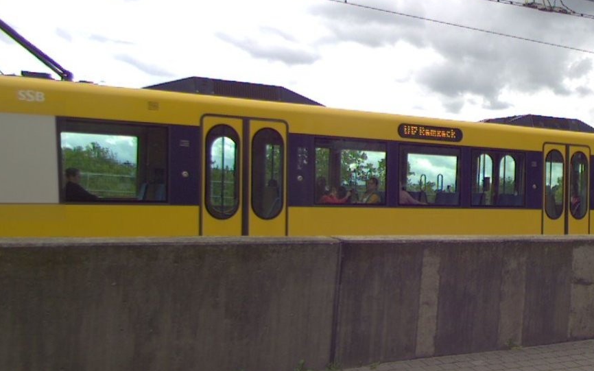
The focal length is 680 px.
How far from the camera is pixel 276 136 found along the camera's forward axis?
47.1 ft

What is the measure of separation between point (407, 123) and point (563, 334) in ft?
22.1

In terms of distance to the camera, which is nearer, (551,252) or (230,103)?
(551,252)

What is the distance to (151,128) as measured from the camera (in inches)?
529

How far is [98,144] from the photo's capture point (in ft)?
43.6

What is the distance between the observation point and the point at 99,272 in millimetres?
5104

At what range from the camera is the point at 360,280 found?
5.78 metres

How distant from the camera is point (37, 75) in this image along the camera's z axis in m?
10.5

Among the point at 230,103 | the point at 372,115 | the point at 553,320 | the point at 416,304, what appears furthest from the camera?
the point at 372,115

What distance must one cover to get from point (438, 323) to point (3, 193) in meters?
6.84

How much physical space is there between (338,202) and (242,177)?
5.80 ft

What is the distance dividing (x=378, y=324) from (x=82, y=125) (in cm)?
873

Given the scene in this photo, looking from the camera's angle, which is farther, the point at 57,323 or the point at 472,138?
the point at 472,138

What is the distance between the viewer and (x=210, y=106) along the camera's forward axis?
11.4 meters

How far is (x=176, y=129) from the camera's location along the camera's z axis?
13600 millimetres

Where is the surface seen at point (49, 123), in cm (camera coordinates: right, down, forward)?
(-413, -101, 1282)

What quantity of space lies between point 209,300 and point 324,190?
682 centimetres

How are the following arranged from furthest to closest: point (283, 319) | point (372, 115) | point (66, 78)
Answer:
point (372, 115) > point (66, 78) > point (283, 319)

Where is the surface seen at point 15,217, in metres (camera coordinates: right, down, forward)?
(-3.78, 0.43, 10.34)

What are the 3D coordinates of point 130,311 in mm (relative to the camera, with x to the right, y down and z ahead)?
(-1152, 874, 5157)

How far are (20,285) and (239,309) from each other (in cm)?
147

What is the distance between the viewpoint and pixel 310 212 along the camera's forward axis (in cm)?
1196

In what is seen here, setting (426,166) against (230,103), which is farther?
(426,166)
